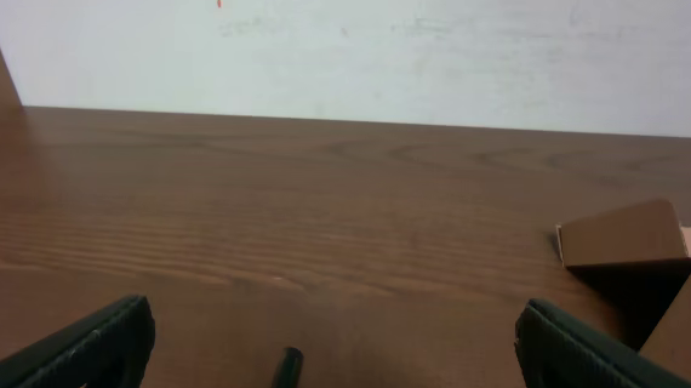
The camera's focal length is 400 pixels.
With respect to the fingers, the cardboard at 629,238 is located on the right.
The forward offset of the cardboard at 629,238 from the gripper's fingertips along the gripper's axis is 16.4 cm.
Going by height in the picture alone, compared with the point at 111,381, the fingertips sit higher.
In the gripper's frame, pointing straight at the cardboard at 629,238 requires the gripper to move down.
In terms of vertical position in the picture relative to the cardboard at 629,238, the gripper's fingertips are further down.
